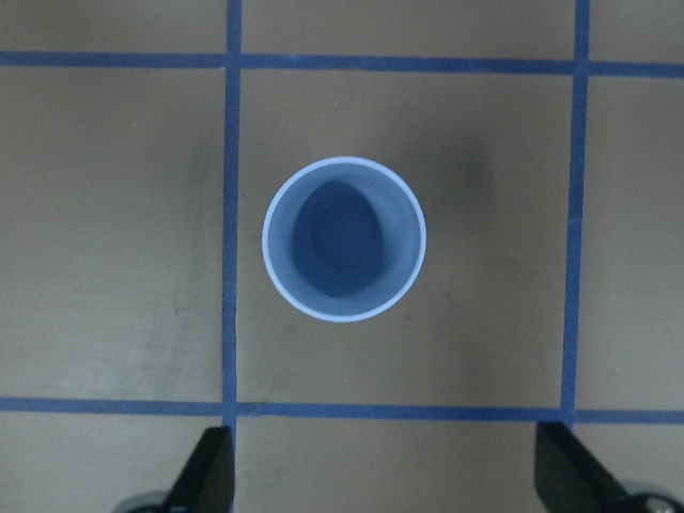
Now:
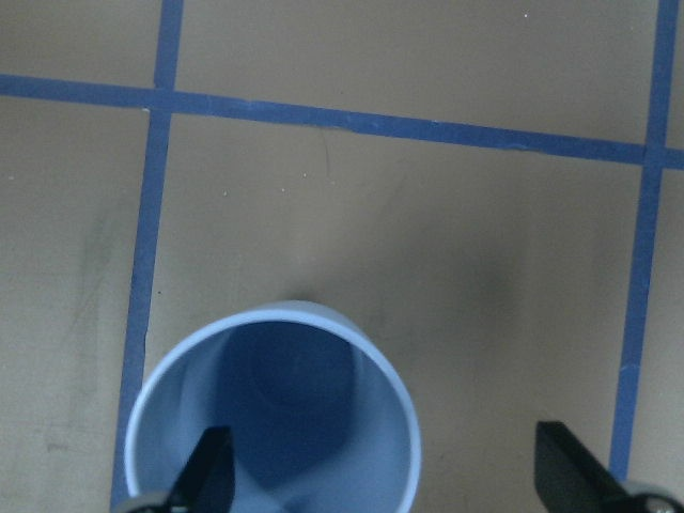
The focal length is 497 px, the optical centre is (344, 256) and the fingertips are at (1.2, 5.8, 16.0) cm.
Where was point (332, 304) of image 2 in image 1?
[362, 193]
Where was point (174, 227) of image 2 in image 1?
[249, 150]
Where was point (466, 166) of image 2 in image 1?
[448, 87]
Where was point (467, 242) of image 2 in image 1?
[453, 141]
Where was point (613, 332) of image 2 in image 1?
[561, 196]
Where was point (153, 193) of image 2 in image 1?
[233, 128]
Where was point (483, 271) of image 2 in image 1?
[465, 161]
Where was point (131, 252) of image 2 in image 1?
[221, 170]
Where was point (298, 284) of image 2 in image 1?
[338, 182]
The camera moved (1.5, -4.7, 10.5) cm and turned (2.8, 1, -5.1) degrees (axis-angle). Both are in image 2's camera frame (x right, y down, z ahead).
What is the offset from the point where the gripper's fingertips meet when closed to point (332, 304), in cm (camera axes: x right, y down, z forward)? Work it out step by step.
In image 1: (362, 193)
Lens distortion: small
With the camera's turn undone = (362, 193) rotated by (-2.8, -1, 5.1) degrees = (358, 219)
Parallax in y = 219 - 304 = -85 px
Pixels from centre = 219 - 256 = -37 px
Depth = (focal length × move down - pixels from centre × move ahead) / parallax = (497 × (-4.7) - (-37) × 10.5) / (-85) = (-2335.9 - (-388.5)) / (-85) = -1947.4 / (-85) = 22.9 cm
Right of the camera = (x - centre x) × depth / focal length = (332 - 344) × 22.9 / 497 = -0.6 cm
Down from the camera = (y - centre y) × depth / focal length = (304 - 256) × 22.9 / 497 = 2.2 cm
Offset = (right, down, depth) - fingertips = (-0.6, 2.2, 22.9) - (1.2, 5.8, 16.0) = (-1.8, -3.6, 6.9) cm
Between the fingers? no
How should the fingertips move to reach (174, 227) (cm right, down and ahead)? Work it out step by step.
In image 1: (249, 150)
Lens distortion: small
With the camera's turn undone = (249, 150) rotated by (-2.8, -1, 5.1) degrees = (250, 166)
Parallax in x = 250 - 174 = 76 px
Pixels from centre = 250 - 344 = -94 px
Depth = (focal length × move right - pixels from centre × move ahead) / parallax = (497 × 1.5 - (-94) × 10.5) / 76 = (745.5 - (-987)) / 76 = 1732.5 / 76 = 22.8 cm
Right of the camera = (x - centre x) × depth / focal length = (174 - 344) × 22.8 / 497 = -7.8 cm
Down from the camera = (y - centre y) × depth / focal length = (227 - 256) × 22.8 / 497 = -1.3 cm
Offset = (right, down, depth) - fingertips = (-7.8, -1.3, 22.8) - (1.2, 5.8, 16.0) = (-9.0, -7.1, 6.8) cm
Between the fingers? no
